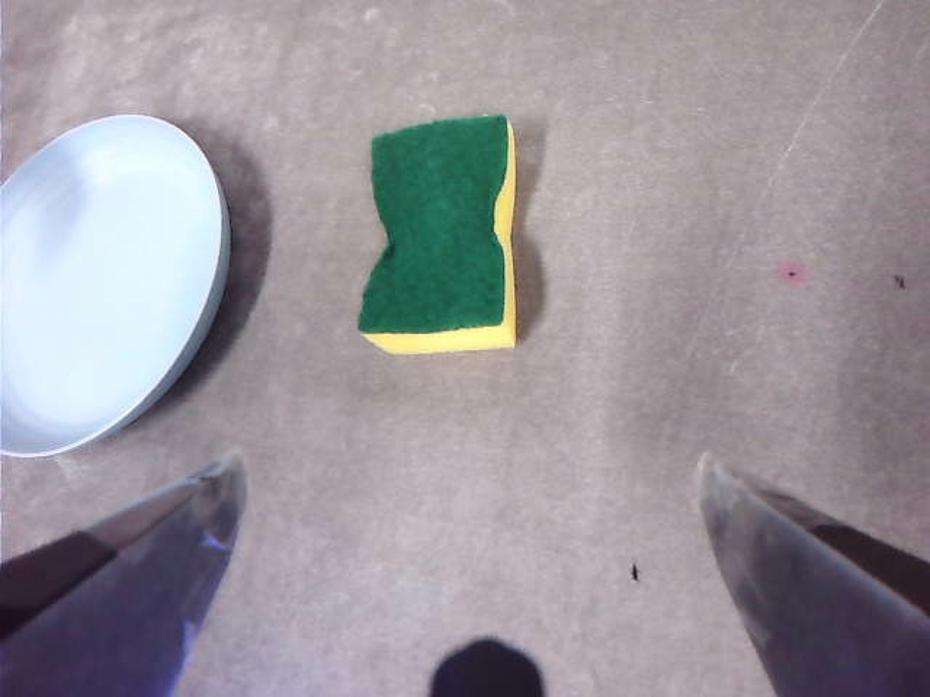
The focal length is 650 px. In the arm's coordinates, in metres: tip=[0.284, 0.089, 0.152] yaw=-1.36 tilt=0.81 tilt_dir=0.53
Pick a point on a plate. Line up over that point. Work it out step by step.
Plate: at (114, 243)
Where the gripper would land: (582, 541)
Offset right in the picture ≈ -0.262 m
Offset up in the picture ≈ 0.172 m
Picture right, in the arm's axes = (cos(yaw), sin(yaw)) = (cos(-1.36), sin(-1.36)) = (0.209, -0.978)
Picture up, in the arm's axes = (-sin(yaw), cos(yaw)) = (0.978, 0.209)
Move = offset right · picture right + offset up · picture up = -0.262 · (0.209, -0.978) + 0.172 · (0.978, 0.209) = (0.113, 0.292) m
Target = tip + move = (0.284, 0.089) + (0.113, 0.292) = (0.397, 0.381) m
Distance to move = √(0.113² + 0.292²) = 0.313 m
Lined up to begin with (within 0.02 m)? 0.313 ≥ 0.02, so no
